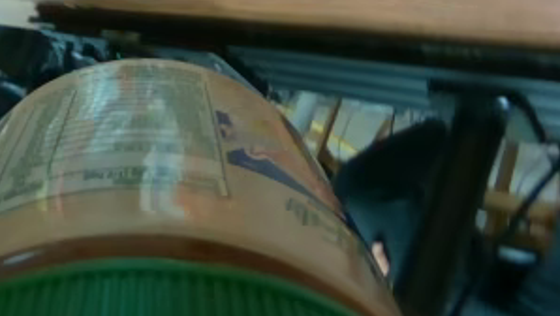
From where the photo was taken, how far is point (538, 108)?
12.02 inches

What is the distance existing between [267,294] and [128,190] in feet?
0.07

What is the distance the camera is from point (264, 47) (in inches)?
14.57

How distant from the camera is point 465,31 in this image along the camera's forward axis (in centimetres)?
30.4

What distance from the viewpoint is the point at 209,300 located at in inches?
2.44

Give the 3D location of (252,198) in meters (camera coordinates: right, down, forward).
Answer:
(-0.004, 0.005, 0.077)

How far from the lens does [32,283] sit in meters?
0.06

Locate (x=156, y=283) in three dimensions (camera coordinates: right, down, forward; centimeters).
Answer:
(-1.3, 1.3, 6.2)

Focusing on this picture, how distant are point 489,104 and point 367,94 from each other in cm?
7.0

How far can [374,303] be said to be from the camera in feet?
0.24

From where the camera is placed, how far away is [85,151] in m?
0.08

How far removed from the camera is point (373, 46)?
1.102 feet

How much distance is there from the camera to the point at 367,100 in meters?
0.37

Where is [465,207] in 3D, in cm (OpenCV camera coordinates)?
(8.7, 2.3, 32.5)
